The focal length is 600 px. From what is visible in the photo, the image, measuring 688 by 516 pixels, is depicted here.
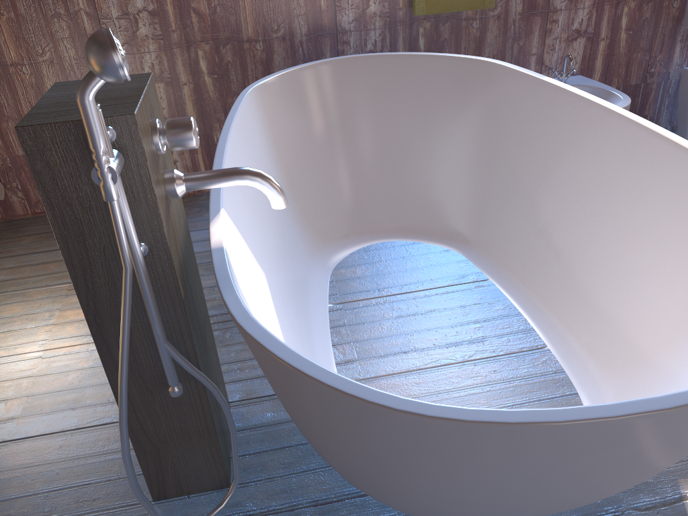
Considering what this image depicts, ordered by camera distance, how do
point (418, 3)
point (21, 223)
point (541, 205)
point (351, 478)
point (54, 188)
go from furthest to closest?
point (21, 223), point (418, 3), point (541, 205), point (351, 478), point (54, 188)

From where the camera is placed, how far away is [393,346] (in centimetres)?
189

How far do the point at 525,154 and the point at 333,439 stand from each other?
1.42m

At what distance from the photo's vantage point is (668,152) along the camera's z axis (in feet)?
4.95

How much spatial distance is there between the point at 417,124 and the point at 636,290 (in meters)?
1.16

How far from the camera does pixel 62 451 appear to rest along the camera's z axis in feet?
5.28

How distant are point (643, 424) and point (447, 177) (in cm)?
172

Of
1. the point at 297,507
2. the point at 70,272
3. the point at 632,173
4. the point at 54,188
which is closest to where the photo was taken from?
the point at 54,188

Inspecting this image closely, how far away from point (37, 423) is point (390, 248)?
136 cm

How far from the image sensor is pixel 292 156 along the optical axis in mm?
2295

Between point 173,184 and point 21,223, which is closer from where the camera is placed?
point 173,184

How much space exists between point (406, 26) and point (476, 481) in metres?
2.26

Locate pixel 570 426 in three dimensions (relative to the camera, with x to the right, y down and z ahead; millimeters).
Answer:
(289, 216, 763)

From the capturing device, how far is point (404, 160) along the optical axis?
2475 millimetres

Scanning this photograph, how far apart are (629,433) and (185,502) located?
42.0 inches

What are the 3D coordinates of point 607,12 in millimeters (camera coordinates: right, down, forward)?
(1250, -1164, 2825)

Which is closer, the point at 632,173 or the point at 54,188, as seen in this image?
the point at 54,188

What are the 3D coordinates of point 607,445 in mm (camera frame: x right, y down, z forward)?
(369, 263, 835)

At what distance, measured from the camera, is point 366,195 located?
2.49m

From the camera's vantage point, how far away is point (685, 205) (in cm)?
144

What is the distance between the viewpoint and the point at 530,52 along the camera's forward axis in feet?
9.40

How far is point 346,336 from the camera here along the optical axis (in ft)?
6.37
